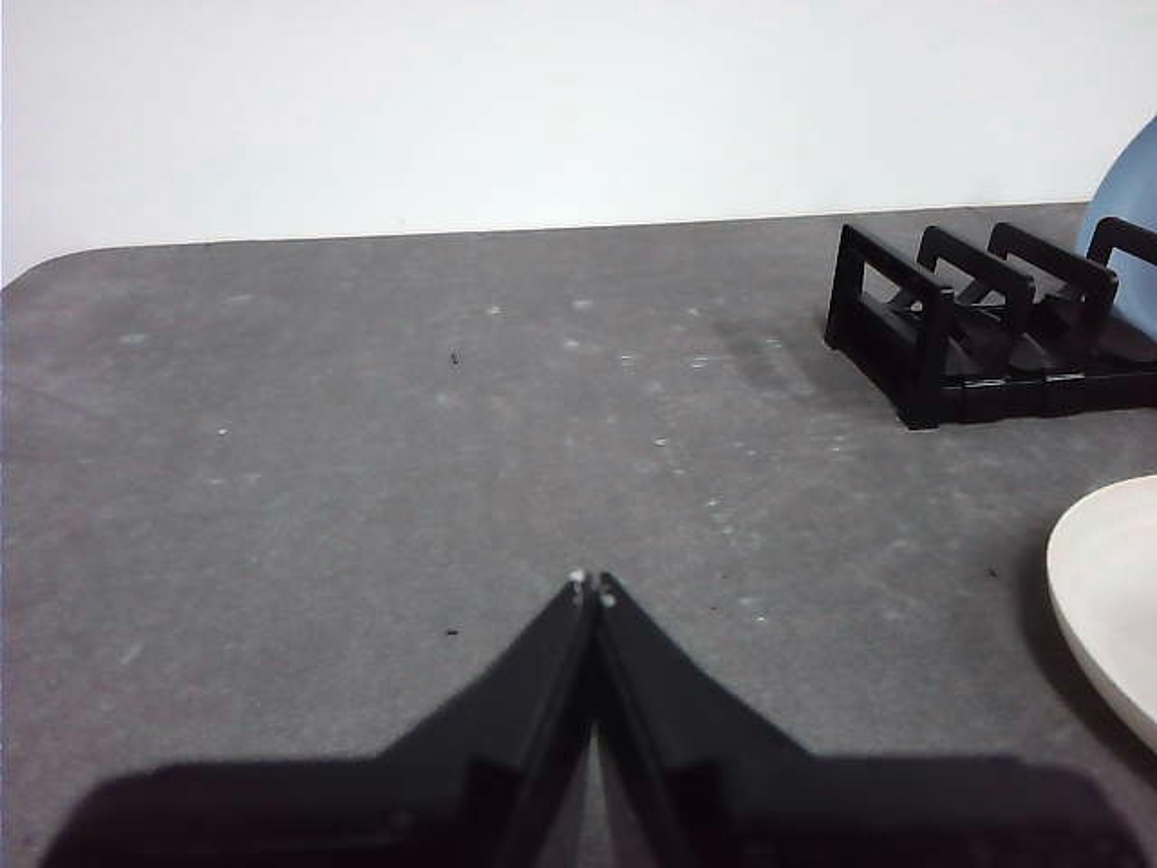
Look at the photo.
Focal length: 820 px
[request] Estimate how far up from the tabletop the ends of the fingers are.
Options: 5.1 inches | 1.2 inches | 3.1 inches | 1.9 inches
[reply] 5.1 inches
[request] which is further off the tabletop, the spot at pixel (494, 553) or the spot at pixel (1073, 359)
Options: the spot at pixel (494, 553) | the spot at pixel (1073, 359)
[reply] the spot at pixel (1073, 359)
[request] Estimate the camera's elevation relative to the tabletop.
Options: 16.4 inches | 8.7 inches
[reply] 8.7 inches
